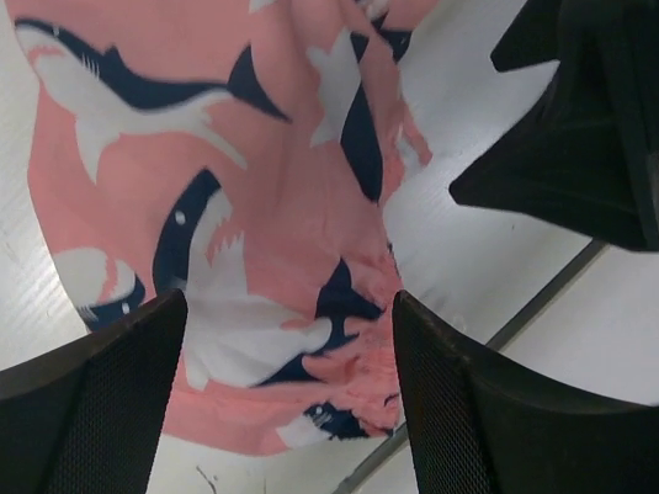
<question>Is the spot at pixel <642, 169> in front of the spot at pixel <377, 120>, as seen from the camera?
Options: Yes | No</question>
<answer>Yes</answer>
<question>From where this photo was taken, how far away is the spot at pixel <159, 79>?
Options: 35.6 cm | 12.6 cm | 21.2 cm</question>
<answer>21.2 cm</answer>
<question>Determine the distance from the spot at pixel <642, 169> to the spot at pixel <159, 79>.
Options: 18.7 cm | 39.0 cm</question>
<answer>18.7 cm</answer>
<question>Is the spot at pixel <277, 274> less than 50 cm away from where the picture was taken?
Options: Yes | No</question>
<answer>Yes</answer>
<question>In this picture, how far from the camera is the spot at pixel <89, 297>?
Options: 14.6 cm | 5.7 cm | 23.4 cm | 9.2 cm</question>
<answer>23.4 cm</answer>
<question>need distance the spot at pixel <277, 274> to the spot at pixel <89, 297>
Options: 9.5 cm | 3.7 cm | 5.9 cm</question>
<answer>9.5 cm</answer>
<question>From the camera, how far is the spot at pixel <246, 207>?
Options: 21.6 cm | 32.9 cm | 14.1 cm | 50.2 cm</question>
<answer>21.6 cm</answer>
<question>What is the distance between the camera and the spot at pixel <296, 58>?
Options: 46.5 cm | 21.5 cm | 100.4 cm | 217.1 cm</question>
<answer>21.5 cm</answer>
